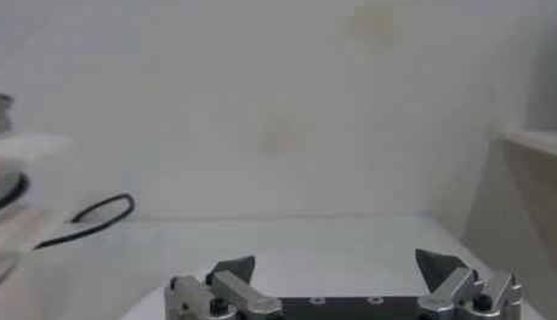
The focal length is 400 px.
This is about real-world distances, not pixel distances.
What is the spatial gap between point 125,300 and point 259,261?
0.510 feet

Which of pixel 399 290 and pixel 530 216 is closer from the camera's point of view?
pixel 399 290

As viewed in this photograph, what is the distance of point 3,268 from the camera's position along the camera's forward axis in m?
0.32

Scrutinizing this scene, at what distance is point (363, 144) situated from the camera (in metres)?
0.66

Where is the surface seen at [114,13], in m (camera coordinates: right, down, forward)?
(-0.231, -0.208, 0.596)

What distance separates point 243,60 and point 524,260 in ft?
2.15

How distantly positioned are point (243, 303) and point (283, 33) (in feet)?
1.71

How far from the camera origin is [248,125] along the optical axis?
0.64 metres

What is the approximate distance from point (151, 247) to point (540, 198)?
68.6cm

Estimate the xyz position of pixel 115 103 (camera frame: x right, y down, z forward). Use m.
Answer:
(-0.242, -0.084, 0.627)

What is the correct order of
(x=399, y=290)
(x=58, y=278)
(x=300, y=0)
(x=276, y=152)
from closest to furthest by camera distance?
(x=399, y=290)
(x=58, y=278)
(x=300, y=0)
(x=276, y=152)

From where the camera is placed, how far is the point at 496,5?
617 millimetres

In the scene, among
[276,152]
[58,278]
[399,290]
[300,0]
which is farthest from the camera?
[276,152]

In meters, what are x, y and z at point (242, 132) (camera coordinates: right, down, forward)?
(-0.056, -0.043, 0.647)

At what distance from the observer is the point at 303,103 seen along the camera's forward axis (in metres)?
0.64

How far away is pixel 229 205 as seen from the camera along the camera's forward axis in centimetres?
67.5

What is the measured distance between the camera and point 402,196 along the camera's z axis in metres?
0.69

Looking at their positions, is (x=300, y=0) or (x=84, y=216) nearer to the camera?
(x=300, y=0)

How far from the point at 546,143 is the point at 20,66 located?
78.5 cm

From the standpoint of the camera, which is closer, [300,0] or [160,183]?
[300,0]

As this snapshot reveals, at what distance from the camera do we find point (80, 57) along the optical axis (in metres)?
0.61

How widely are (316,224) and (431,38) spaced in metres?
0.35

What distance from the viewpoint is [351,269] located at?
0.48 m
